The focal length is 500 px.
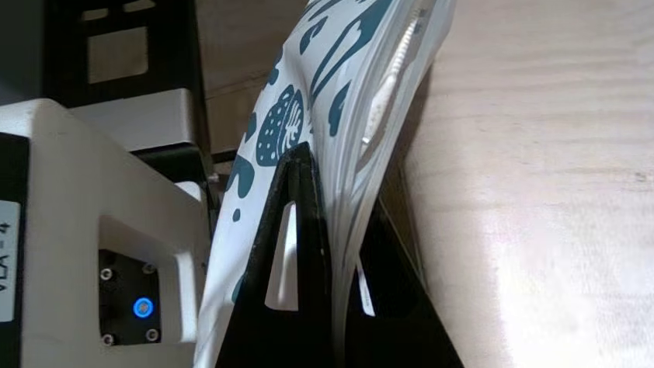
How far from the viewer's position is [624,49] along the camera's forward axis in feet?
0.967

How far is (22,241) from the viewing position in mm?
161

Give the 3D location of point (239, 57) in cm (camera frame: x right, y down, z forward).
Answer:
(-22.2, -32.0, 123.4)

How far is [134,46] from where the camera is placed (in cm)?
45.2

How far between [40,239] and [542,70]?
0.894 ft

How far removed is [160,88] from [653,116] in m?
0.359

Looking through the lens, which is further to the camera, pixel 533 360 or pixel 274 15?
pixel 274 15

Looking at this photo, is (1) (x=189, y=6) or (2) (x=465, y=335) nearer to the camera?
(2) (x=465, y=335)

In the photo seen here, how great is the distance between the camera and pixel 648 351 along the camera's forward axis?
254mm

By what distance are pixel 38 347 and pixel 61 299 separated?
0.022 meters

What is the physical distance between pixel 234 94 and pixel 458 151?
0.983 meters

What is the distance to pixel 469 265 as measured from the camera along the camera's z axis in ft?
0.907

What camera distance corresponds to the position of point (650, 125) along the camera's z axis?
282 mm

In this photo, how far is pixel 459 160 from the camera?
0.291m

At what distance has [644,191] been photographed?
0.273 meters

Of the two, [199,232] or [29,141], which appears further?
[199,232]

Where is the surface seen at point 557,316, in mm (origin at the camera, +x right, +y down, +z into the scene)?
(114, 66, 262)
